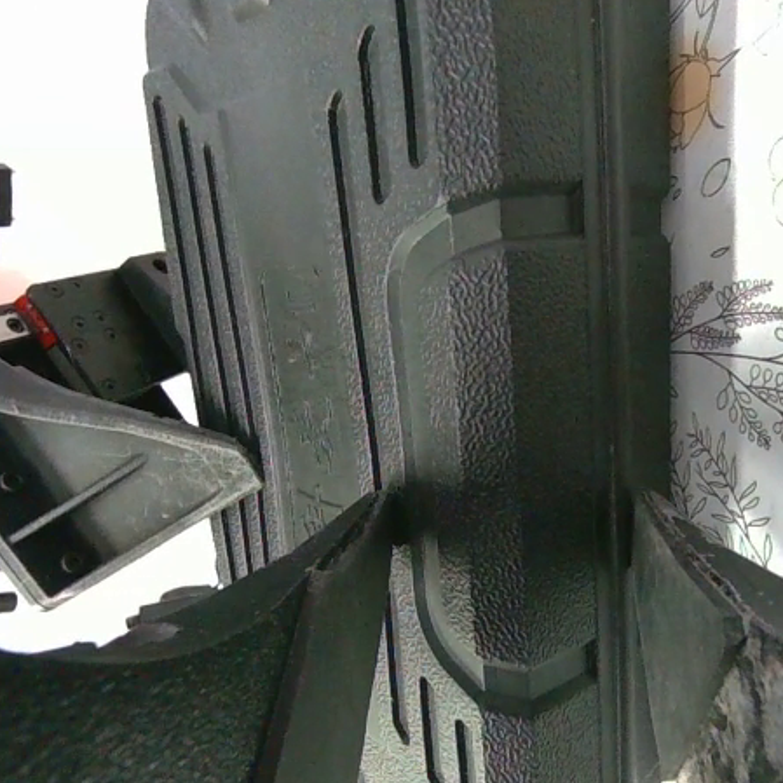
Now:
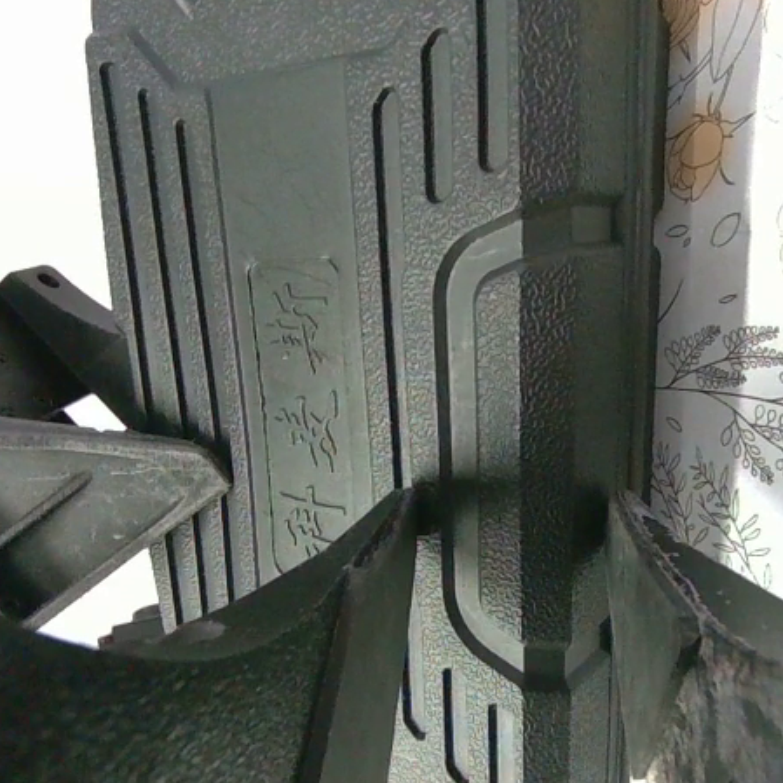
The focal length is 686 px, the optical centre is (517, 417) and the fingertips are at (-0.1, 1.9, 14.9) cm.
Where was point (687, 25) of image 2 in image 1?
out of view
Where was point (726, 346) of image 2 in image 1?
[719, 303]
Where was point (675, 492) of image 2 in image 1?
[672, 461]
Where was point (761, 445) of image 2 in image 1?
[757, 408]
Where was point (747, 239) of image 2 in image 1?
[737, 186]
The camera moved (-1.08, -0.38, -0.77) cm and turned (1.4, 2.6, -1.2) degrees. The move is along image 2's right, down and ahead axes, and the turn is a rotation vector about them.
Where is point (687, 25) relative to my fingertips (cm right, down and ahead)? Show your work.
Match in image 1: out of view, so can't triangulate
Depth by eye ≈ 15.6 cm
Right of the camera ≈ 3.9 cm
Down from the camera ≈ -9.1 cm
From the fingertips = (right, down, depth) − fingertips = (3.9, -9.1, 15.6) − (-0.1, 1.9, 14.9) = (4.0, -11.0, 0.7) cm
Between the fingers? no
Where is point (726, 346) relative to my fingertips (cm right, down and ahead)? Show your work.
Match in image 1: (719, 303)
Lens distortion: small
Without the rotation = (719, 303) rotated by (-1.4, -2.6, 1.2) degrees = (687, 325)
Parallax in x = 687 − 726 = -39 px
Pixels from centre = 687 − 517 = 170 px
Depth = (focal length × move right − pixels from centre × move ahead) ÷ parallax = (686 × (-1.08) − 170 × (-0.77)) ÷ (-39) = (-740.88 − (-130.9)) ÷ (-39) = -609.98 ÷ (-39) = 15.6 cm
Right of the camera = (x − centre x) × depth ÷ focal length = (726 − 517) × 15.6 ÷ 686 = 4.8 cm
Down from the camera = (y − centre y) × depth ÷ focal length = (346 − 417) × 15.6 ÷ 686 = -1.6 cm
From the fingertips = (right, down, depth) − fingertips = (4.8, -1.6, 15.6) − (-0.1, 1.9, 14.9) = (4.9, -3.5, 0.7) cm
Between the fingers? no
